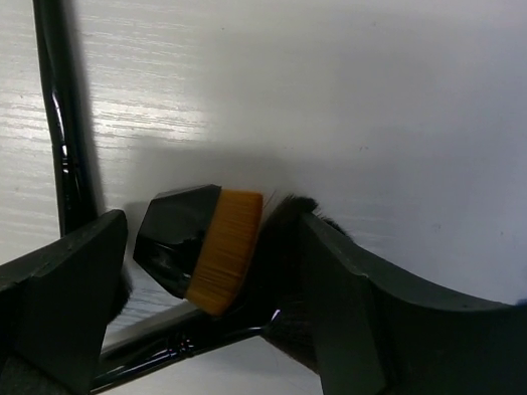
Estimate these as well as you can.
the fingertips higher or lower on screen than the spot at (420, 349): Higher.
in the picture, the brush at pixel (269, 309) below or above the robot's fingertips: Below.
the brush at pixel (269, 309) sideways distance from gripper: 0.02 metres right.
